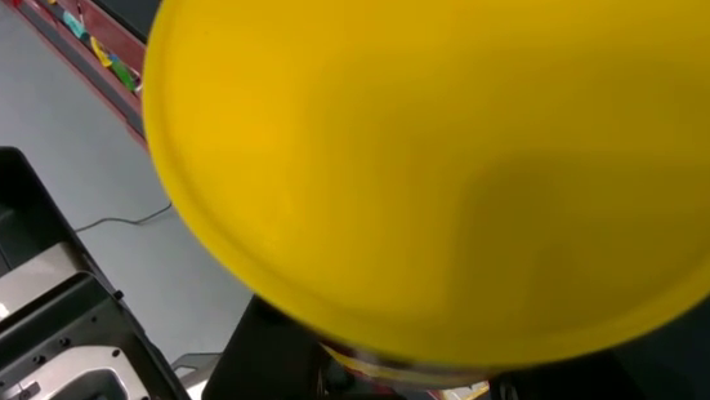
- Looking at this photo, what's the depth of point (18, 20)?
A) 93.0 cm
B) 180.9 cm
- B
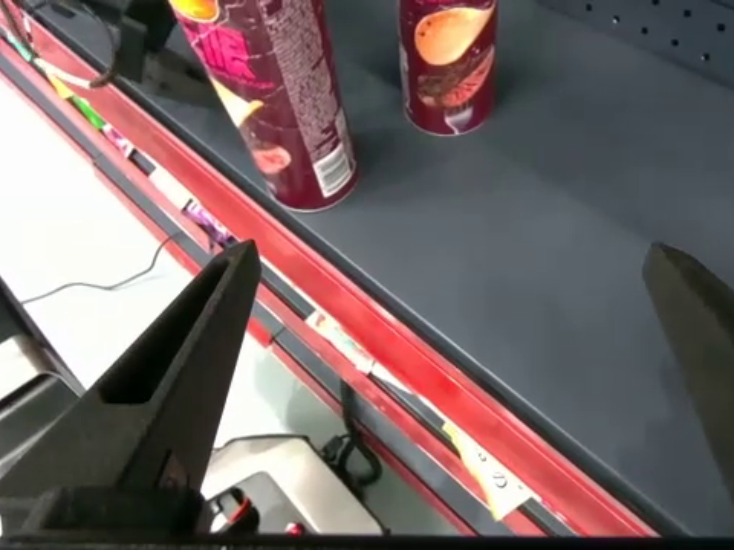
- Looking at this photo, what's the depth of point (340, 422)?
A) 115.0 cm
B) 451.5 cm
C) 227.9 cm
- A
